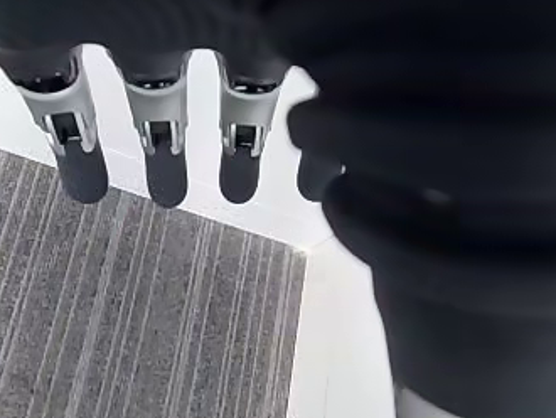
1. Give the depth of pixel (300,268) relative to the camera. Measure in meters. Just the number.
0.744
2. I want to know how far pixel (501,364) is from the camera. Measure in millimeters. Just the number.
61
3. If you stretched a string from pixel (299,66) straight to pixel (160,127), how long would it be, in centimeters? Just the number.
12.4
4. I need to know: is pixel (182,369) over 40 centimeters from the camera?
Yes.
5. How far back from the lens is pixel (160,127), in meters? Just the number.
0.177
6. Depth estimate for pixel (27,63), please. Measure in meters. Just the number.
0.119
